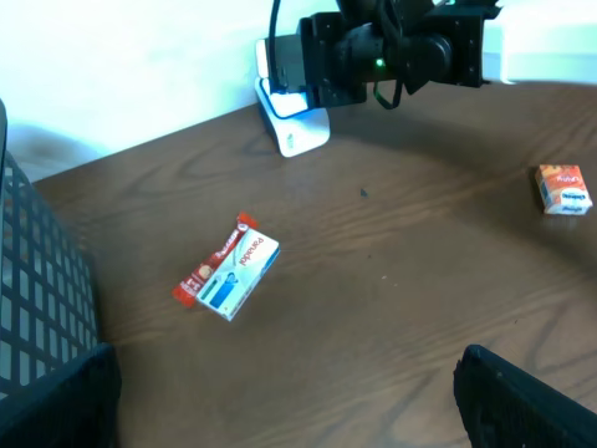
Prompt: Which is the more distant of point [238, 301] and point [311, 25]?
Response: Point [238, 301]

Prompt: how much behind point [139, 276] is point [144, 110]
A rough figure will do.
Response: About 4 in

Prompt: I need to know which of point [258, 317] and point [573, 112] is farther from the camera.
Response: Point [573, 112]

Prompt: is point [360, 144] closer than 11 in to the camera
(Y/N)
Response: N

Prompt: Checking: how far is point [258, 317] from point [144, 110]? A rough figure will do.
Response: About 16 in

